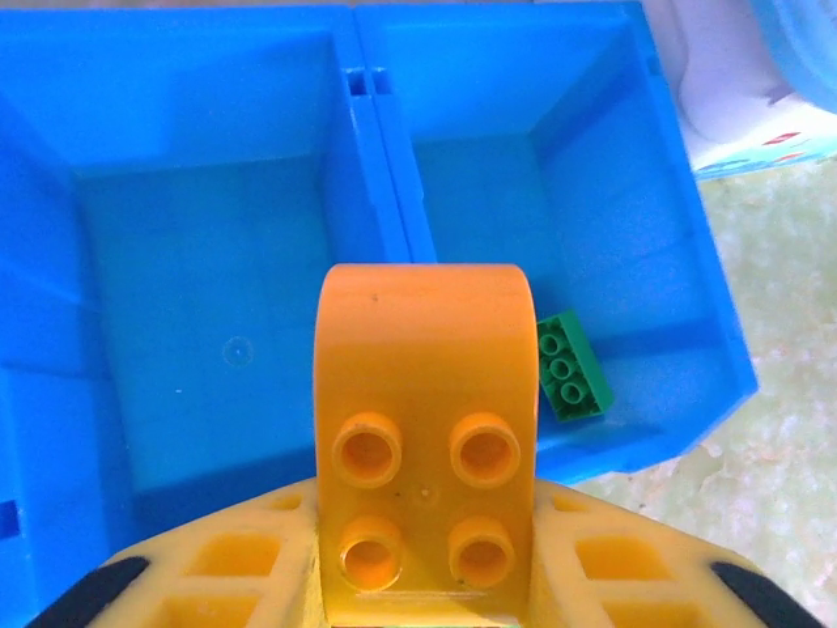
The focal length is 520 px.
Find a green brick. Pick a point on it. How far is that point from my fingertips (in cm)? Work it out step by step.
Where the fingertips would meet: pixel (424, 474), depth: about 9.5 cm
Green brick: pixel (577, 389), depth: about 31.2 cm
Ahead = object depth - fingertip depth = 31.2 - 9.5 = 21.7 cm
Right of the fingertips: about 9.6 cm
Down from the fingertips: about 1.6 cm
Total distance = sqrt(ahead^2 + right^2 + down^2) = sqrt(21.7^2 + 9.6^2 + 1.6^2) = 23.8 cm
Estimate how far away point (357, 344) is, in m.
0.067
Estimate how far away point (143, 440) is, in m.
0.265
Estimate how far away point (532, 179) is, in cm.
35.0
